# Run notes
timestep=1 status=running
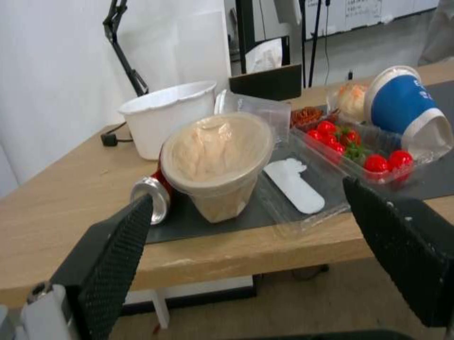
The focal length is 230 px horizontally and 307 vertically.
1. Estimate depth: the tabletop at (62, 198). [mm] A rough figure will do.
433
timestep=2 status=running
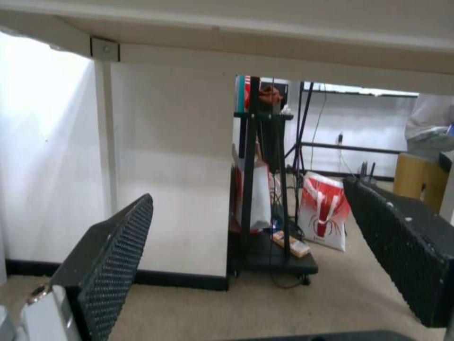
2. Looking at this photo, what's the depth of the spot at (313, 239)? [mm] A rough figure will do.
1405
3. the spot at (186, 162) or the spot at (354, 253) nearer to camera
spot at (186, 162)
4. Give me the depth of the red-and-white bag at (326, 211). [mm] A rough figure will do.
1336
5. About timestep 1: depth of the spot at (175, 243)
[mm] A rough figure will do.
270
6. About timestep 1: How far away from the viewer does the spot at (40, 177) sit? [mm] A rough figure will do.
526
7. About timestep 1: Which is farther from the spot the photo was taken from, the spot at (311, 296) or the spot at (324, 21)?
spot at (324, 21)
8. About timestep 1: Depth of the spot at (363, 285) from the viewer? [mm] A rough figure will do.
1071
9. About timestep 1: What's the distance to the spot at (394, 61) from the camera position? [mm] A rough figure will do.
2677
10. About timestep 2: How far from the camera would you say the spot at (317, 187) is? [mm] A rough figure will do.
1378
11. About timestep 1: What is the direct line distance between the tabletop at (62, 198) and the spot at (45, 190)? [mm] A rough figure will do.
77
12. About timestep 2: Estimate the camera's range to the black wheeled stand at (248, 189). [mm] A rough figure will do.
1027
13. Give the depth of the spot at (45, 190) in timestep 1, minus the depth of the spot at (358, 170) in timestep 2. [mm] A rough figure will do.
-2427
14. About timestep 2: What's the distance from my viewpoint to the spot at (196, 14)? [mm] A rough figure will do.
289
